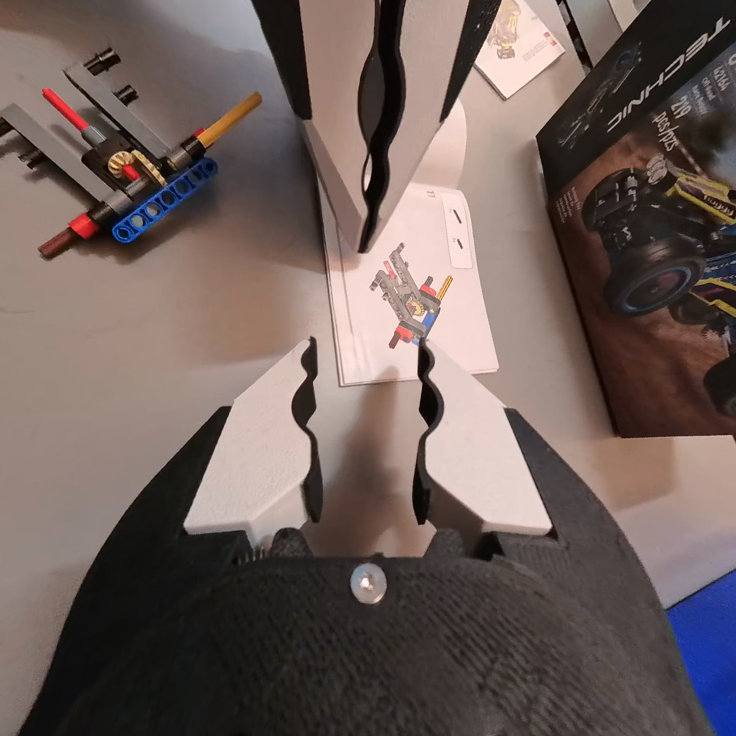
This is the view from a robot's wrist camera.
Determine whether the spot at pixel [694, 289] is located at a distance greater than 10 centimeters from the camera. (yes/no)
Yes
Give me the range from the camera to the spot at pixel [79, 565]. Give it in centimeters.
11.3 centimeters
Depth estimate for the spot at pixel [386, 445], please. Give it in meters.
0.163 meters
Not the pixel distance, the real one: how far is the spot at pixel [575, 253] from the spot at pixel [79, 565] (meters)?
0.329 meters
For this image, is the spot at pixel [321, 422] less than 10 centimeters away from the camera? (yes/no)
No
